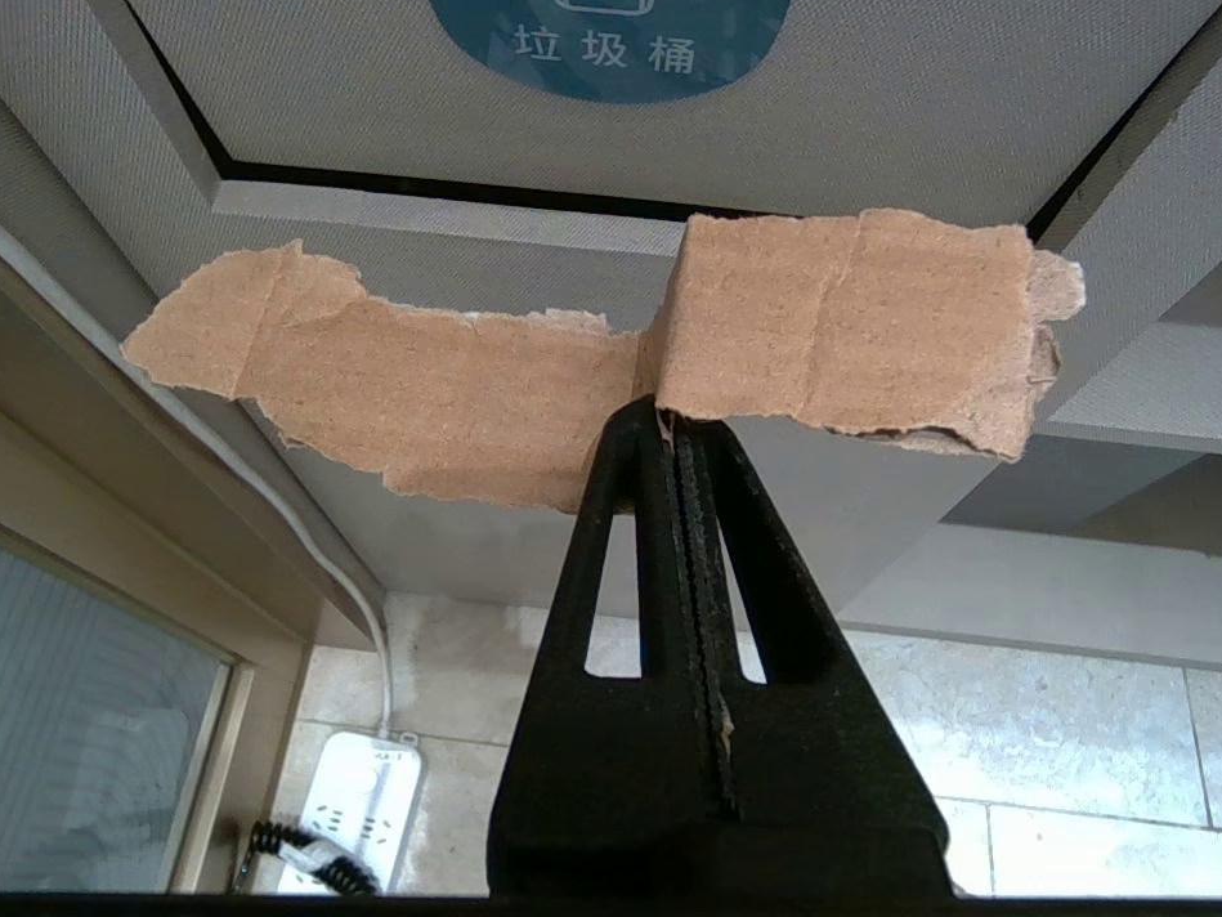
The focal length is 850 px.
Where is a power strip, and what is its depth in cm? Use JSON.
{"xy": [366, 783], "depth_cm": 72.8}
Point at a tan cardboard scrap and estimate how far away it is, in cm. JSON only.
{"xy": [853, 326], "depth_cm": 10.4}
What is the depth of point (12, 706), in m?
0.427
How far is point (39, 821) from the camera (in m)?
0.466
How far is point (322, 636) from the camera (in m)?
0.747
